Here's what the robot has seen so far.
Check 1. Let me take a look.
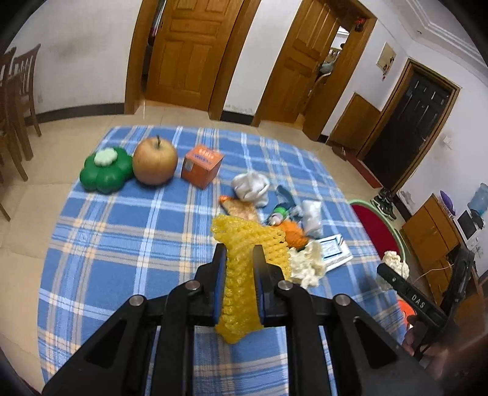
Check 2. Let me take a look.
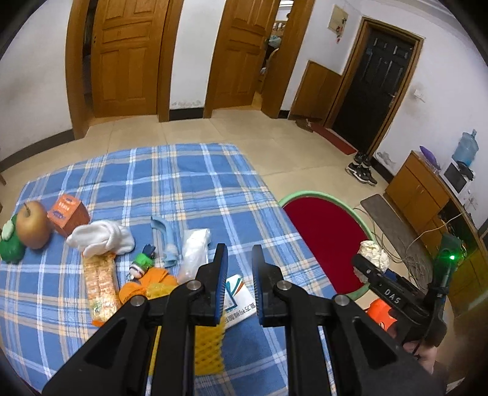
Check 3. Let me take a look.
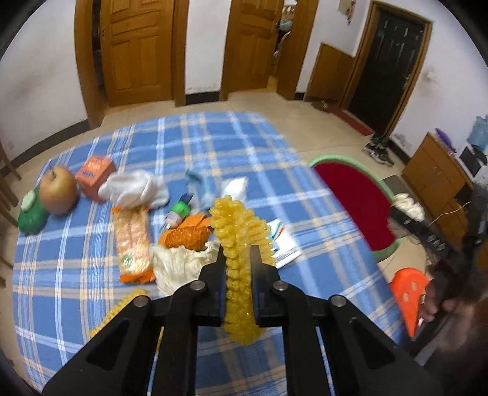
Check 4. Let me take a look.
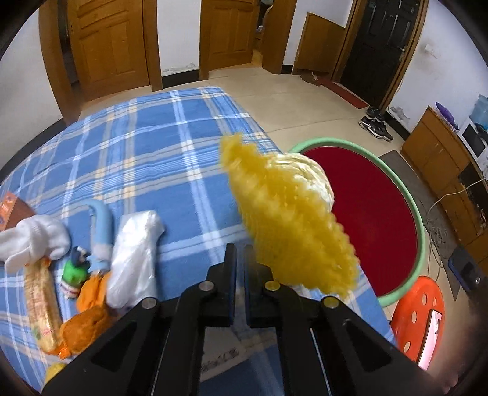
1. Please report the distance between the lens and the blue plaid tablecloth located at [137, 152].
~7.1 inches
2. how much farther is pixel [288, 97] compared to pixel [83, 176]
~50.9 inches
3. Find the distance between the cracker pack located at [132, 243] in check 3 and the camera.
~6.5 inches
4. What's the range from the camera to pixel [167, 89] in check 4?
~53.4 inches
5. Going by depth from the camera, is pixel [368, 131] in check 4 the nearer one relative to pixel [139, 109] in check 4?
No
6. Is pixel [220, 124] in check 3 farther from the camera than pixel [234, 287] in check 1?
Yes
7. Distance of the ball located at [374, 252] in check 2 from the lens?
~8.0 inches
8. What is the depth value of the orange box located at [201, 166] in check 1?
~10.0 inches
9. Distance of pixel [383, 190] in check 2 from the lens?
~65.1 inches
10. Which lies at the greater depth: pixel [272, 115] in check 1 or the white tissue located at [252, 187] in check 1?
Pixel [272, 115] in check 1
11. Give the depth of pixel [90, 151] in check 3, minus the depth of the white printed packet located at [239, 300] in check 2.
3.6 inches
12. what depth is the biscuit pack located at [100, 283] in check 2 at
~5.8 inches
